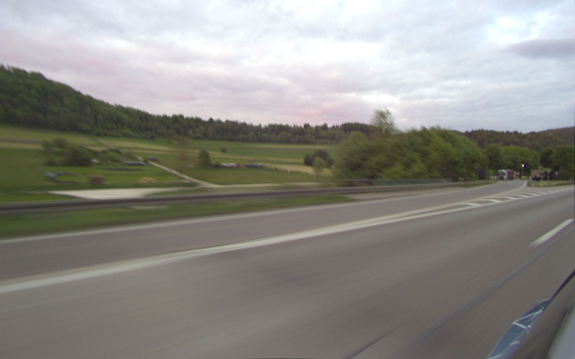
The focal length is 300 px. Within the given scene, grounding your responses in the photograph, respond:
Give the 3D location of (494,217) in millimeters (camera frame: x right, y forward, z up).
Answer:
(7770, 10931, -1461)

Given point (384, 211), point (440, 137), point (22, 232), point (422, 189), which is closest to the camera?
point (22, 232)

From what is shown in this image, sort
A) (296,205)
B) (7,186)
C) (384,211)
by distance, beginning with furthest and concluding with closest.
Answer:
(7,186)
(296,205)
(384,211)

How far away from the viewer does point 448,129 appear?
5303 centimetres

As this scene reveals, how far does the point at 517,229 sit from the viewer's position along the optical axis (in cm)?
849

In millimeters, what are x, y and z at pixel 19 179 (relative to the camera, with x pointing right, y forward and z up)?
(-57602, 64816, -834)

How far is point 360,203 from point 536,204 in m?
9.48

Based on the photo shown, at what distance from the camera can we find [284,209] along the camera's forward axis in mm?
12618

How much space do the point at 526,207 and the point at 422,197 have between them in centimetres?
629

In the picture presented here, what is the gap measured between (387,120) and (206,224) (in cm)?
6038

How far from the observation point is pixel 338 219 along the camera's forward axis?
33.3ft

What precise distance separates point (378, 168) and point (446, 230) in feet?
131

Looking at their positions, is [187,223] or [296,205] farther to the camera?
[296,205]

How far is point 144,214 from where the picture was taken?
985 centimetres

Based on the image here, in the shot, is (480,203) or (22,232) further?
(480,203)

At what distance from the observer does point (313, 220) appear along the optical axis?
967 centimetres

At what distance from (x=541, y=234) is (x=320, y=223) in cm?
584

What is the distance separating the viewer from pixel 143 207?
10.3m

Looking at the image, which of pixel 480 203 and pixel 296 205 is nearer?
pixel 296 205

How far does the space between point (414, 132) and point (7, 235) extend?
52.1m

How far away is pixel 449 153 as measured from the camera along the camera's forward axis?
47.0 m

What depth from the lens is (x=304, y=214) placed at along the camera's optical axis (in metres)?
11.1

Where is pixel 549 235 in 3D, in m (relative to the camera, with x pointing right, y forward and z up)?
(6.77, 7.57, -1.46)
